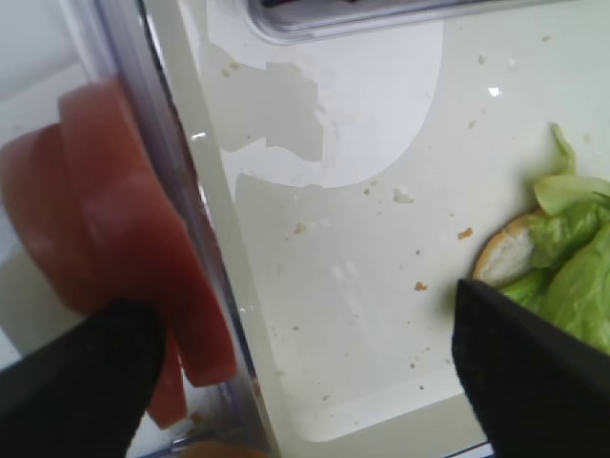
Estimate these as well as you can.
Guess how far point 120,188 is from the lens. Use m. 0.095 m from the camera.
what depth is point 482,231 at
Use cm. It's 20.9 cm away.
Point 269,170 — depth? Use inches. 6.8 in or so.
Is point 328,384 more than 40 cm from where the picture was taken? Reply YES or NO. NO
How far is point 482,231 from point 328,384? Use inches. Close to 4.0 in.
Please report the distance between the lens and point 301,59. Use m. Looks like 0.159 m.
